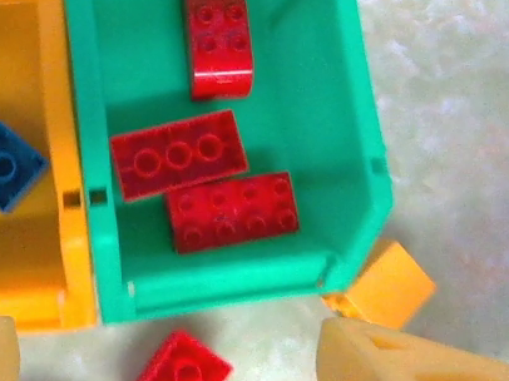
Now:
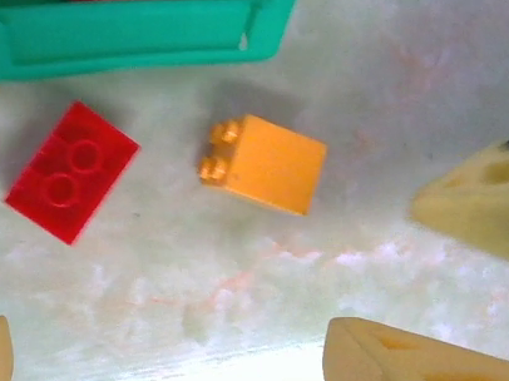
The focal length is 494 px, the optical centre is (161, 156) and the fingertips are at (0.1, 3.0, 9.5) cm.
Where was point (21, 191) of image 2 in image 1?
out of view
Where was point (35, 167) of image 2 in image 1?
out of view
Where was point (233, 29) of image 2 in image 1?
[311, 275]
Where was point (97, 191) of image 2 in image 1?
out of view
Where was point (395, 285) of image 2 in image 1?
out of view
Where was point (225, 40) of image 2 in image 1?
[304, 281]
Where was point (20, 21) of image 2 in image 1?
[142, 287]
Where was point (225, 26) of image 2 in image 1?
[303, 274]
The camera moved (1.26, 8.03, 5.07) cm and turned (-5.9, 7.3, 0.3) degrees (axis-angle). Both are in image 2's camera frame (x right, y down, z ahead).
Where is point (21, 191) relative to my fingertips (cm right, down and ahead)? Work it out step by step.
In image 1: out of view, so can't triangulate
Depth ≈ 18.8 cm
Right of the camera = (x - centre x) × depth / focal length = (21 - 161) × 18.8 / 494 = -5.3 cm
Down from the camera = (y - centre y) × depth / focal length = (191 - 156) × 18.8 / 494 = 1.3 cm
From the fingertips = (right, down, depth) - fingertips = (-5.3, 1.3, 18.8) - (0.1, 3.0, 9.5) = (-5.4, -1.7, 9.3) cm
Between the fingers? no
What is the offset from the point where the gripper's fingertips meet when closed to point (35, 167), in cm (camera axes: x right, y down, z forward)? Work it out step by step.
In image 1: out of view, so can't triangulate
Depth ≈ 19.0 cm
Right of the camera = (x - centre x) × depth / focal length = (35 - 161) × 19.0 / 494 = -4.8 cm
Down from the camera = (y - centre y) × depth / focal length = (167 - 156) × 19.0 / 494 = 0.4 cm
From the fingertips = (right, down, depth) - fingertips = (-4.8, 0.4, 19.0) - (0.1, 3.0, 9.5) = (-4.9, -2.6, 9.5) cm
Between the fingers? no
